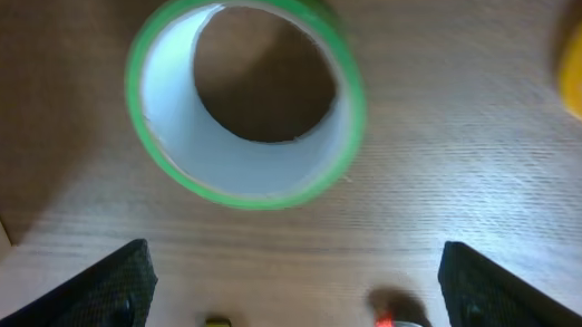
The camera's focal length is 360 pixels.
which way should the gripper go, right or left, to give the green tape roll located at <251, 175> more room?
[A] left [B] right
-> [B]
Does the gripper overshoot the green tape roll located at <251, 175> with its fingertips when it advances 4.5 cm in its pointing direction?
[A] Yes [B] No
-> [B]
